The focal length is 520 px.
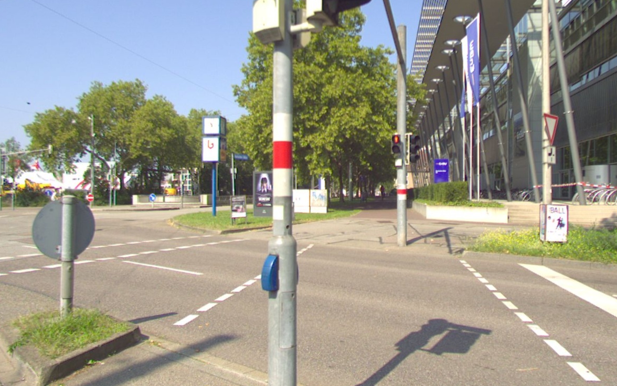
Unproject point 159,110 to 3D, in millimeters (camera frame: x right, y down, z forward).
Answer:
(-20934, -11411, 76100)

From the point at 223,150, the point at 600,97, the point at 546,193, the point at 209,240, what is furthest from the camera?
the point at 600,97

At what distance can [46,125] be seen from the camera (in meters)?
67.5

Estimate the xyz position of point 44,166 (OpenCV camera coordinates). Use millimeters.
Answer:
(-33845, -3421, 70386)

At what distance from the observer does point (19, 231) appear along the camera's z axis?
833 inches

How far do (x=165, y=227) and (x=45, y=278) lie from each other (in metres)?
16.2

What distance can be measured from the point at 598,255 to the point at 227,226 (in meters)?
15.2

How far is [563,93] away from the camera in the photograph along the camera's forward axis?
82.3 ft

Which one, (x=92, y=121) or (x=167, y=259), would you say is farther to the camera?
(x=92, y=121)

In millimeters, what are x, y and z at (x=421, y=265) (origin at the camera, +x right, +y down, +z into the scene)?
(2538, 1579, 11612)

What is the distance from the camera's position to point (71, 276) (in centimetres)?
992

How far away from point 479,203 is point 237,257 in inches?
694

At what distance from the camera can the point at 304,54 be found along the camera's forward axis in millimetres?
2729

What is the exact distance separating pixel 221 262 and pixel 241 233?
8637 mm

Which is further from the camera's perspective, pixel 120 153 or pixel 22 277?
pixel 120 153

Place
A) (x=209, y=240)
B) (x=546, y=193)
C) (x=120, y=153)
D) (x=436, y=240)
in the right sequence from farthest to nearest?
1. (x=120, y=153)
2. (x=209, y=240)
3. (x=436, y=240)
4. (x=546, y=193)

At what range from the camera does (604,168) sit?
3467 cm

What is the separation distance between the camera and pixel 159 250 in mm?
14809

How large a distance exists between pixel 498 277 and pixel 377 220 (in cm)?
1747

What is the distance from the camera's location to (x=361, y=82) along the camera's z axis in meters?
38.2

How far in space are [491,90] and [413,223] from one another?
69.8ft

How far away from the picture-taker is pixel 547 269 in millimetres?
10849

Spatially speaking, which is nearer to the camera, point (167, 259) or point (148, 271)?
point (148, 271)
